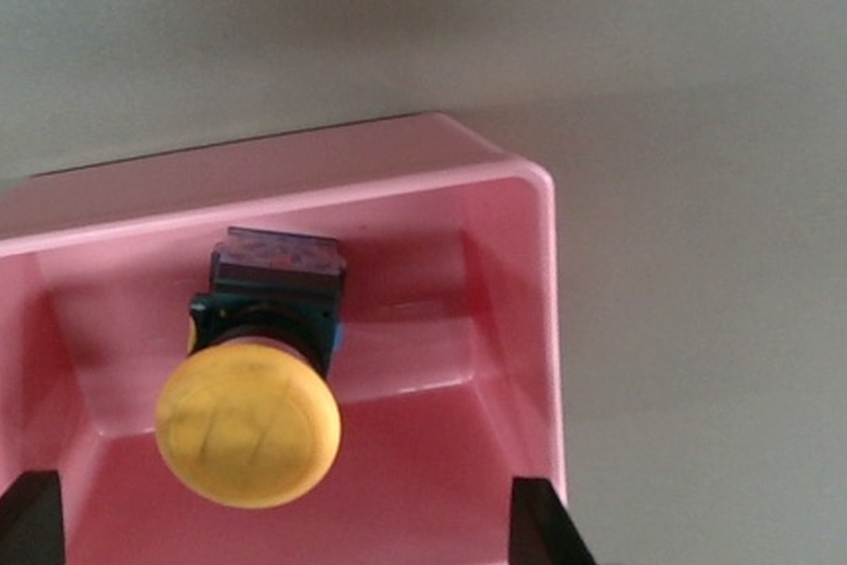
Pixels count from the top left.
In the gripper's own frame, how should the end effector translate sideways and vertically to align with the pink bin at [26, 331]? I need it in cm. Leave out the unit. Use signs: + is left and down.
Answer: 7.8, -2.2
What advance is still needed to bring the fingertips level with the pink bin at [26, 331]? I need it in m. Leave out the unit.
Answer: 0.054
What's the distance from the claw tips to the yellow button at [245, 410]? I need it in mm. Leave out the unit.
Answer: 24
